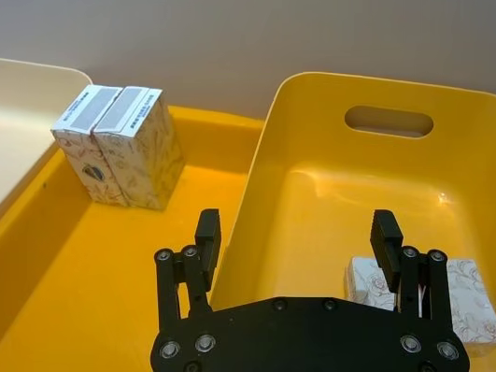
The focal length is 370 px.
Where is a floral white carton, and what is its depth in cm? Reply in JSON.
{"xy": [136, 137], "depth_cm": 28.1}
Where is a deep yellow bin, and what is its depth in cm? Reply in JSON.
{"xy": [474, 189], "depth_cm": 34.2}
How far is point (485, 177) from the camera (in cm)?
32.8
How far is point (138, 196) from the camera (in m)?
0.34
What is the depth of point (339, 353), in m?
0.10
